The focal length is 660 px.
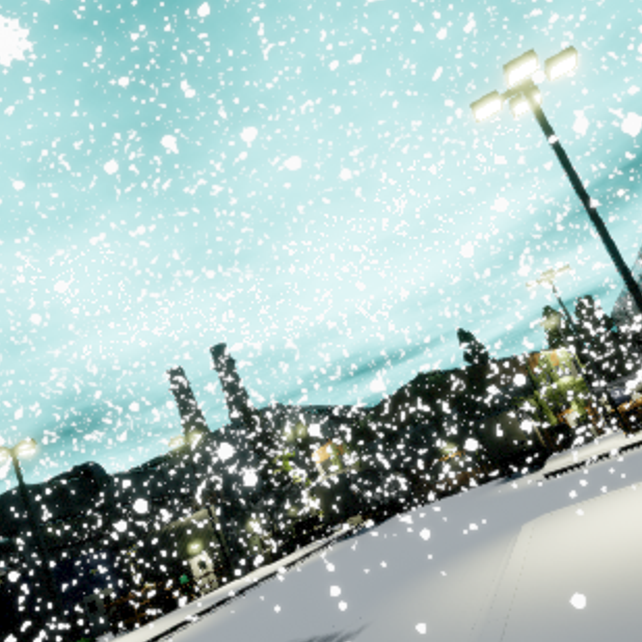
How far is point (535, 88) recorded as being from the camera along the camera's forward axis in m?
17.1

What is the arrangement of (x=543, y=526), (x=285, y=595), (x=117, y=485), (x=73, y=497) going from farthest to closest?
(x=117, y=485), (x=73, y=497), (x=285, y=595), (x=543, y=526)

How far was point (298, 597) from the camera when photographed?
23550mm

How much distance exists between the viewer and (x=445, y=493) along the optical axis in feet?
192

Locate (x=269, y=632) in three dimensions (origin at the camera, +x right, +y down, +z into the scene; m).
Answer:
(-1.53, 8.81, 18.08)

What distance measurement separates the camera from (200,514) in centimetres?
4315

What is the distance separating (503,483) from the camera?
4291cm

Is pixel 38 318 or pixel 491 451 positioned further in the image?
pixel 491 451

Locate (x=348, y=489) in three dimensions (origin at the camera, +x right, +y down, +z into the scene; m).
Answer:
(1.62, 11.79, 45.59)

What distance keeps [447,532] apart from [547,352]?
112 feet

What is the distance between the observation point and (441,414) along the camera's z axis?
5936 cm

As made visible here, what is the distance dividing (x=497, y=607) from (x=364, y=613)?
6.06 metres

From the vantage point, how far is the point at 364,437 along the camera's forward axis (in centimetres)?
6129

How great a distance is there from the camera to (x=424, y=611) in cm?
1360

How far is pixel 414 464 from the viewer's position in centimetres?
5959

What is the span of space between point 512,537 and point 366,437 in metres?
42.2

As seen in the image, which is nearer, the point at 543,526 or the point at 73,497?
the point at 543,526

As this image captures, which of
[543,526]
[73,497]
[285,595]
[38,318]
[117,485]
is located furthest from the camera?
[117,485]

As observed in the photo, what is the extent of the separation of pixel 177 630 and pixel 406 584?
13407mm

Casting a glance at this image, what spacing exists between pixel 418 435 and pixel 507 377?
9.17 metres

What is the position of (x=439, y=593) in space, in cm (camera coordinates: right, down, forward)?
(260, 622, 1503)

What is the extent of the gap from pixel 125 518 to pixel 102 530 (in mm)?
2926
